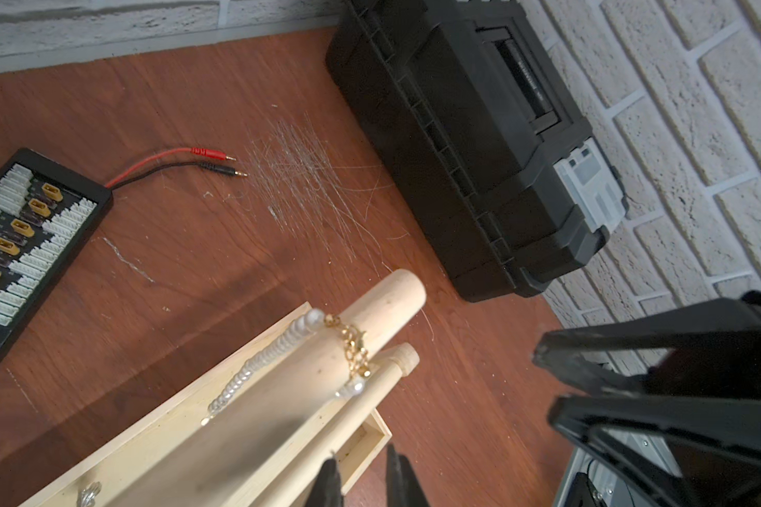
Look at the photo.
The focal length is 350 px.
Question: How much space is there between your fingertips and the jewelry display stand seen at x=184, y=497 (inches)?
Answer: Around 1.8 inches.

